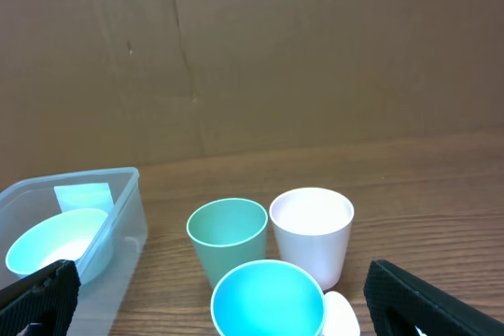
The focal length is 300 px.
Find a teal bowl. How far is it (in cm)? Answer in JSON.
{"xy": [267, 302], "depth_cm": 24.2}
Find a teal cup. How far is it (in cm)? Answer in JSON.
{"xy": [227, 223], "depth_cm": 33.2}
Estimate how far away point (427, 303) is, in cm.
6.7
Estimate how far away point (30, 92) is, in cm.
61.0
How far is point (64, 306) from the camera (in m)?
0.088
